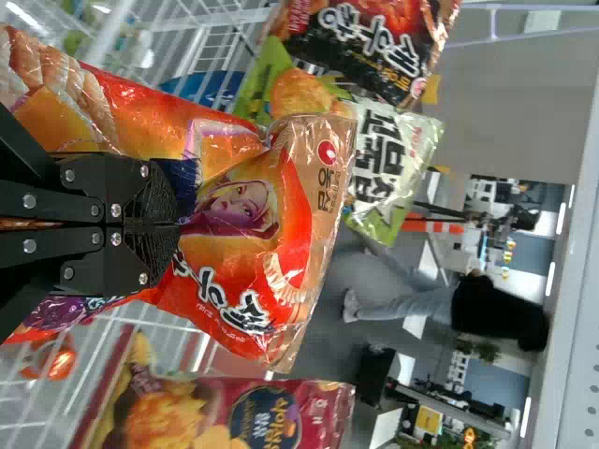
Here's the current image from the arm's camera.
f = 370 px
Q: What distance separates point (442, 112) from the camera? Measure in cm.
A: 189.3
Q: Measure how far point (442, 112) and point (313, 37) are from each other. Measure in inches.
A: 65.1
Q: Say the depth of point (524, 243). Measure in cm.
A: 650.3
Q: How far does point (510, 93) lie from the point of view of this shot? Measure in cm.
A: 162.6
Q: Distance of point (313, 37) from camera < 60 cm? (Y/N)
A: Y
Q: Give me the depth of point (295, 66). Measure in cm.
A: 43.7
